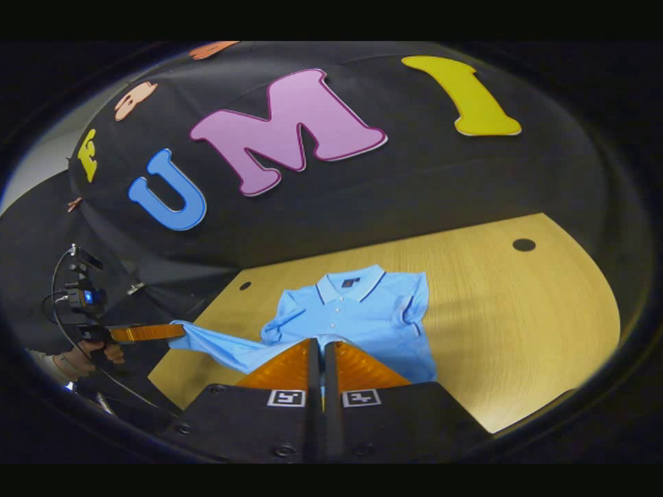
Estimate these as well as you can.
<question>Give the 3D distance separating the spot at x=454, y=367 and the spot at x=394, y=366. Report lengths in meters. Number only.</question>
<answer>0.100</answer>
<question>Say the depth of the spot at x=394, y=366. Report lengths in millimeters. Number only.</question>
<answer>261</answer>
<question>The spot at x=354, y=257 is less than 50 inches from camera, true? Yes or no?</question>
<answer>Yes</answer>
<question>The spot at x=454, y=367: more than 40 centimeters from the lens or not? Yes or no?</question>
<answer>No</answer>
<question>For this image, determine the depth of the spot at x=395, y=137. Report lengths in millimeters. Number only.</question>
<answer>346</answer>
